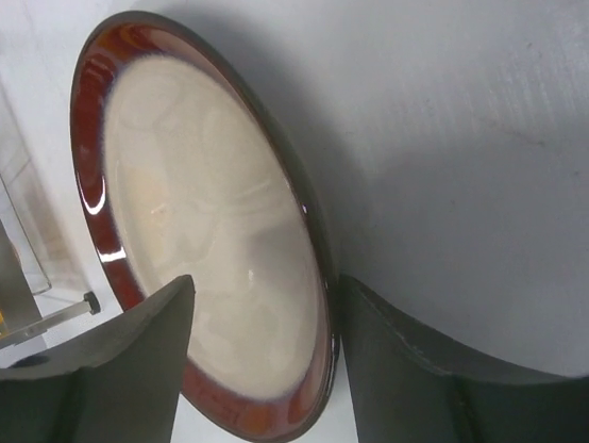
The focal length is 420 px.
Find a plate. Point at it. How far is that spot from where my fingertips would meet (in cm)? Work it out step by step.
Where the fingertips would meet: pixel (263, 291), depth ≈ 14.9 cm
Plate: pixel (194, 187), depth ≈ 19.0 cm
Forward = object depth - fingertip depth = 19.0 - 14.9 = 4.1 cm
Right of the fingertips ≈ -3.2 cm
Down from the fingertips ≈ -4.2 cm
Straight-line distance = sqrt(forward^2 + right^2 + down^2) = sqrt(4.1^2 + (-3.2)^2 + (-4.2)^2) = 6.7 cm
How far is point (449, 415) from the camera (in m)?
0.059
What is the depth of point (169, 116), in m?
0.183
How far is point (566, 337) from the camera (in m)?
0.101
